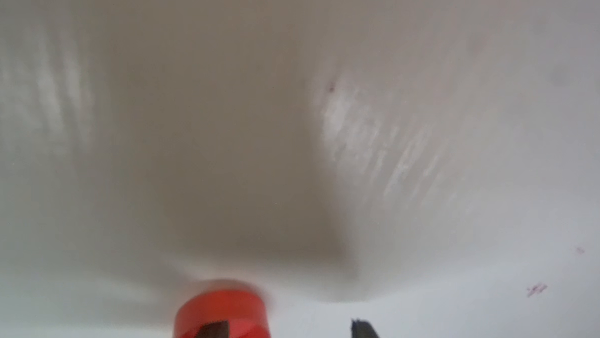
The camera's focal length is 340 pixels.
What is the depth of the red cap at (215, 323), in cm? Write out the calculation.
Physical span ≈ 2.6 cm
Edges: (174, 317), (269, 331)
Apparent span = √((269 - 174)² + (331 - 317)²) = 96 px
Distance from the camera = focal length × physical span / apparent span = 340 × 2.6 / 96 = 9.2 cm
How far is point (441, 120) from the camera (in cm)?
6.9
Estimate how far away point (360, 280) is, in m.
0.098
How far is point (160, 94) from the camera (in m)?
0.055
